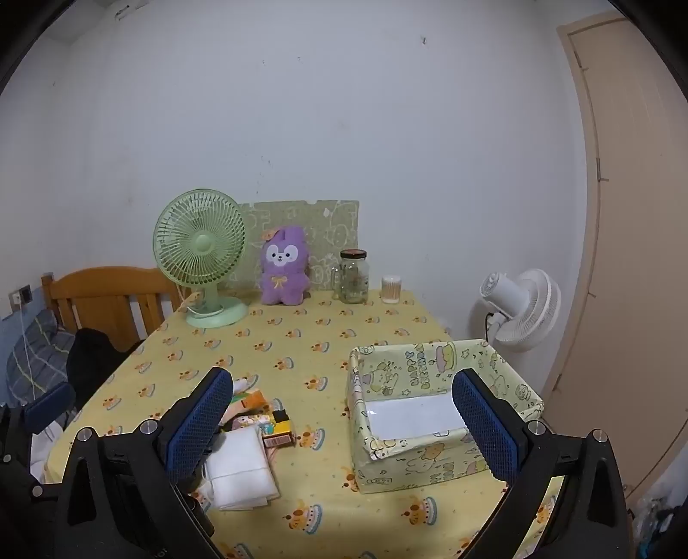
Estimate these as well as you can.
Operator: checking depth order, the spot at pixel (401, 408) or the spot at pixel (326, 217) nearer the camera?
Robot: the spot at pixel (401, 408)
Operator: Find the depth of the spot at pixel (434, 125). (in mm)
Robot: 678 millimetres
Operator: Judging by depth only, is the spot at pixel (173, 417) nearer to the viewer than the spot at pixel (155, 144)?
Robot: yep
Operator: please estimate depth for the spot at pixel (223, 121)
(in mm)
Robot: 620 millimetres
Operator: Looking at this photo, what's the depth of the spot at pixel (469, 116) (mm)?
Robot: 665 millimetres
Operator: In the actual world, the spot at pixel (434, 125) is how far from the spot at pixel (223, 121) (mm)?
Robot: 658 millimetres
